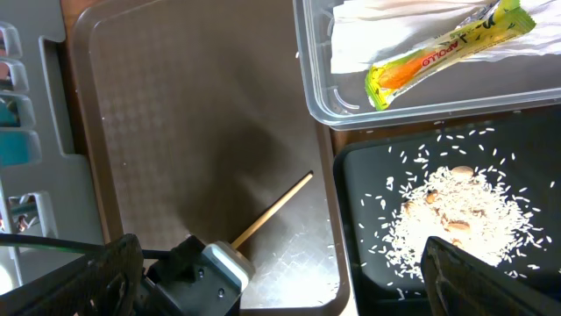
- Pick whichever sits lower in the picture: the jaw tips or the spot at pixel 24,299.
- In the picture, the spot at pixel 24,299 appears lower than the jaw tips.
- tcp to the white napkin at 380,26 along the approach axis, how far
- 21 centimetres ahead.
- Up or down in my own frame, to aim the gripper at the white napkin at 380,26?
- Move the gripper up.
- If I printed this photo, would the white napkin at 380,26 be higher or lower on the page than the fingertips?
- The white napkin at 380,26 is higher in the photo.
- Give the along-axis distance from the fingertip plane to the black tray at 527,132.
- About 17 centimetres, forward only.
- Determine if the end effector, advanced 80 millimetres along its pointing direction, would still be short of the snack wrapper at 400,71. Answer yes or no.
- yes
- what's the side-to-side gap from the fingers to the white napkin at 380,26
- My estimate is 9 centimetres right.
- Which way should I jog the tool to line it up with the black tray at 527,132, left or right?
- It's right for the black tray at 527,132.
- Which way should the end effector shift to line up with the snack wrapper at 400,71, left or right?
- Going by the photo, right.
